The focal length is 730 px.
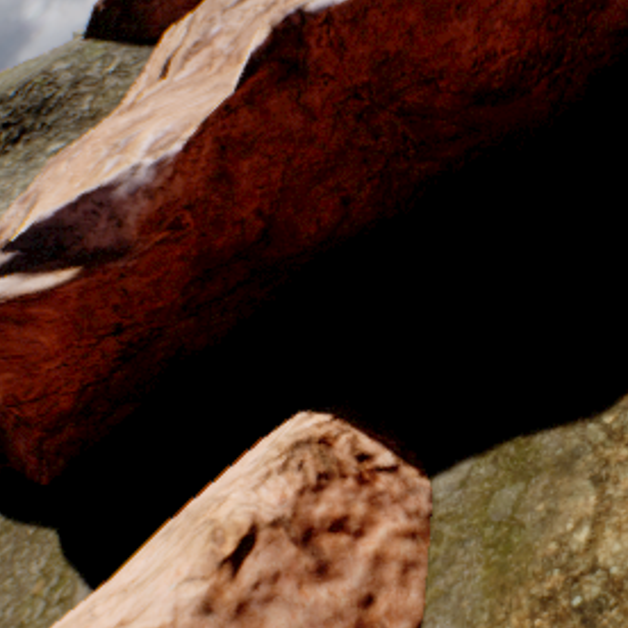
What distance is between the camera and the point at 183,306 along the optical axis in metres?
21.6

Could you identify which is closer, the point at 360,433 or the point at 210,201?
the point at 360,433

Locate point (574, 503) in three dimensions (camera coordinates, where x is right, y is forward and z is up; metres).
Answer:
(4.61, 12.06, -3.38)

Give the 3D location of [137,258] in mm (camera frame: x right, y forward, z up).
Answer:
(-4119, 19654, 1320)

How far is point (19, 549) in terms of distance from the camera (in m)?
21.6

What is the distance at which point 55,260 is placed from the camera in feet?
67.6

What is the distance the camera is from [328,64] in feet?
59.2

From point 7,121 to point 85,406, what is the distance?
42.5 m

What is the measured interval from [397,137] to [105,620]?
44.5ft

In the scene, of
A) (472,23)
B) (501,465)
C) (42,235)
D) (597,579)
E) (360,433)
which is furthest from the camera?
(42,235)

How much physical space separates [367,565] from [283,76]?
11.5 metres

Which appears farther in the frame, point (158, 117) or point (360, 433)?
point (158, 117)

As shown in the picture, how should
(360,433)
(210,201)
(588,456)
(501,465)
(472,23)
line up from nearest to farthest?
1. (588,456)
2. (501,465)
3. (360,433)
4. (472,23)
5. (210,201)

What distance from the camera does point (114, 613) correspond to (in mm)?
13797

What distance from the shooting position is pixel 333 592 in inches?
502

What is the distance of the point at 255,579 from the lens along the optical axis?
42.5 ft

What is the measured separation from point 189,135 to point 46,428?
9720 mm

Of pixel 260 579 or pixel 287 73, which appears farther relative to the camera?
pixel 287 73

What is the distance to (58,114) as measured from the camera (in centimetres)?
5622

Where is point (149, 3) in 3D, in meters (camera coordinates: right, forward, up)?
(-11.93, 62.45, 24.05)

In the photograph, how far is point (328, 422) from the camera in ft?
51.1

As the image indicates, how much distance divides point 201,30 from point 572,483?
21.5m

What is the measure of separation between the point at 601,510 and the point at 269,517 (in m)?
6.08
